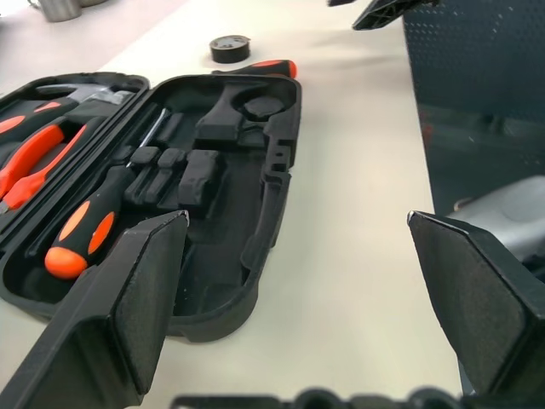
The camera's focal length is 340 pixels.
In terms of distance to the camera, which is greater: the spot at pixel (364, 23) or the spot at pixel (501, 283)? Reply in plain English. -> The spot at pixel (364, 23).
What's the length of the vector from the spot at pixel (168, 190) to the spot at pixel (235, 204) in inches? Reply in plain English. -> Around 1.9 inches, point to point.
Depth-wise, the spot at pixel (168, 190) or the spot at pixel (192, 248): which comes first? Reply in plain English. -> The spot at pixel (192, 248) sits closer.
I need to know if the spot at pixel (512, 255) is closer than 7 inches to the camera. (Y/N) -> Y
